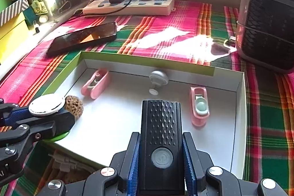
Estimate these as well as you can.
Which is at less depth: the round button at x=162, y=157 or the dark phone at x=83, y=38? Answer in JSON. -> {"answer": "round button"}
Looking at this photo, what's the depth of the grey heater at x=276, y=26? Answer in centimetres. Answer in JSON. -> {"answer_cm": 19.4}
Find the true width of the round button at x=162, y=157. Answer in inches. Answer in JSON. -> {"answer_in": 0.5}
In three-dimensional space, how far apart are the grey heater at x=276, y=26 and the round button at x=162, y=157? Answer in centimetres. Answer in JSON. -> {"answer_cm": 22.6}
